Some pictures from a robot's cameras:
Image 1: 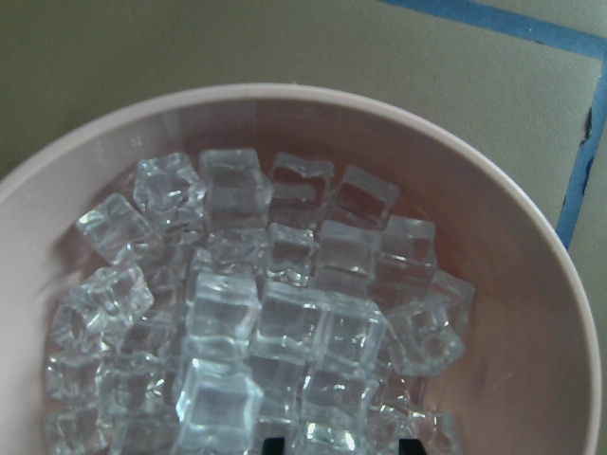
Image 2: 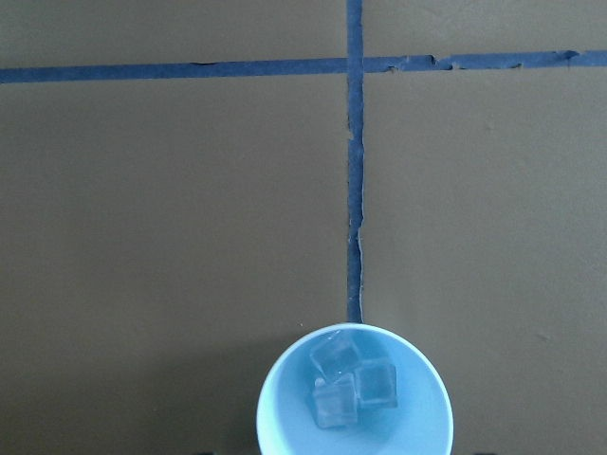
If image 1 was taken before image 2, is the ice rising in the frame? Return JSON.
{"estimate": "no"}
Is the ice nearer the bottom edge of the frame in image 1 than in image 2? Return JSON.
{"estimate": "no"}
